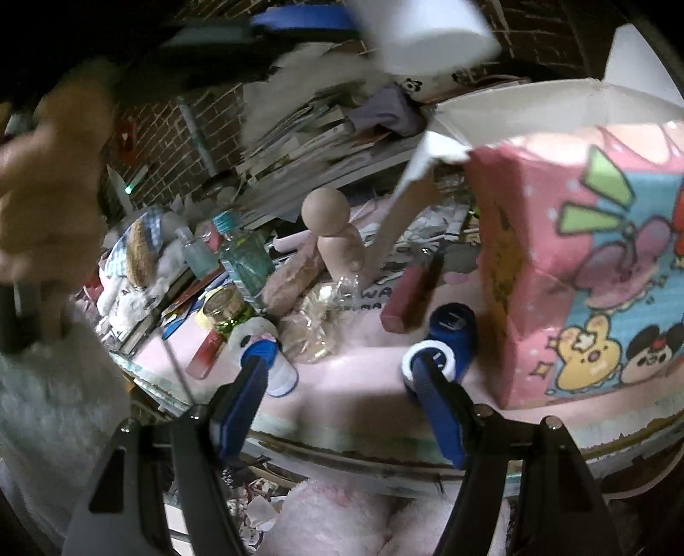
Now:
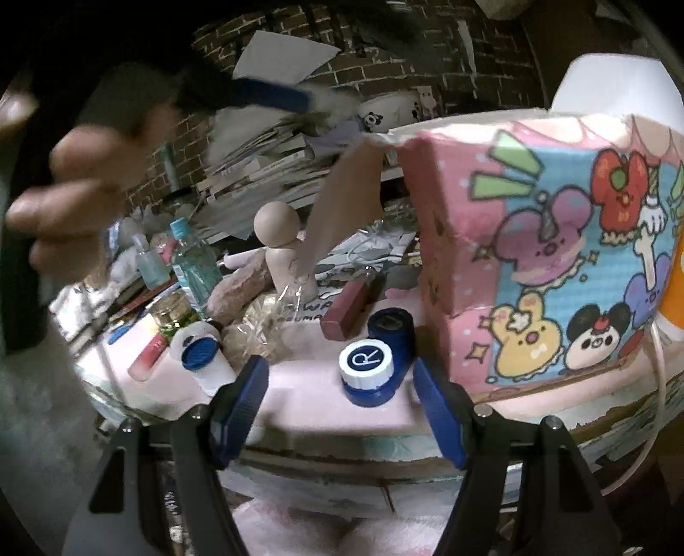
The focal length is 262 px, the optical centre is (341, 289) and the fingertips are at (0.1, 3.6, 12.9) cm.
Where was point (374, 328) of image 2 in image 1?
[435, 325]
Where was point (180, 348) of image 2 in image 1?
[238, 349]
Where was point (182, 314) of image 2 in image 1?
[237, 311]
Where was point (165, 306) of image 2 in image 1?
[218, 304]
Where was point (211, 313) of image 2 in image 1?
[266, 305]
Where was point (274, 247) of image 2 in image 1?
[326, 236]
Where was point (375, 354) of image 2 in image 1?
[437, 357]
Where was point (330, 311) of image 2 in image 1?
[389, 303]
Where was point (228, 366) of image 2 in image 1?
[287, 365]
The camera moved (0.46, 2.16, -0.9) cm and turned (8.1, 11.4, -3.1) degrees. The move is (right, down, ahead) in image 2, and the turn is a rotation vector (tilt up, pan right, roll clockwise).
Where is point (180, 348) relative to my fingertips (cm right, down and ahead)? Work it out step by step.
Match in image 1: (238, 349)
Lens distortion: too large to triangulate
Depth by eye ≈ 17.8 cm
Right of the camera ≈ -13.0 cm
Down from the camera ≈ 4.7 cm
From the fingertips = (right, down, depth) − fingertips = (-13.0, 4.7, 17.8) − (0.1, 3.6, 12.9) = (-13.1, 1.1, 4.9) cm
Is that point where the fingertips would close? no
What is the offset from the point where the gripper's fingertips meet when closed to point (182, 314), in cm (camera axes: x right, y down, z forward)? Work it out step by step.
Match in image 1: (237, 311)
Lens distortion: too large to triangulate
Depth by eye ≈ 21.8 cm
Right of the camera ≈ -15.3 cm
Down from the camera ≈ 2.4 cm
From the fingertips = (right, down, depth) − fingertips = (-15.3, 2.4, 21.8) − (0.1, 3.6, 12.9) = (-15.4, -1.2, 8.9) cm
Is that point where the fingertips would close? no
